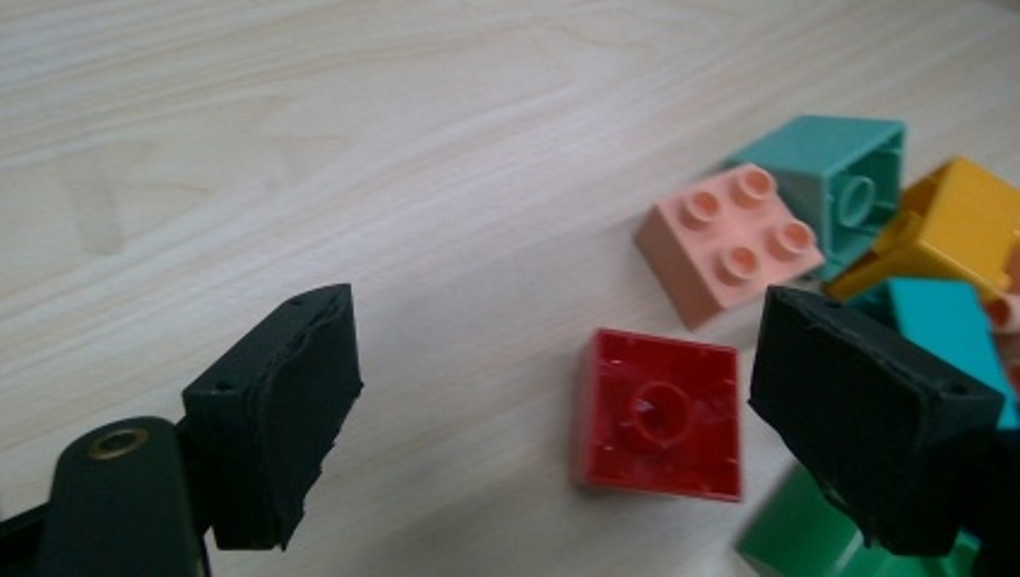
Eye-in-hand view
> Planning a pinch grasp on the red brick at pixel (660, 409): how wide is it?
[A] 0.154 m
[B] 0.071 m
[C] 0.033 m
[C]
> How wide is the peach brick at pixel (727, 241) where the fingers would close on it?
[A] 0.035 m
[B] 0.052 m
[A]
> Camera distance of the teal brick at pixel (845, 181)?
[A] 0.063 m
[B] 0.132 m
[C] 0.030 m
[B]
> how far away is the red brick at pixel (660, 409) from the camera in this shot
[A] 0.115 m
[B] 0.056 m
[A]
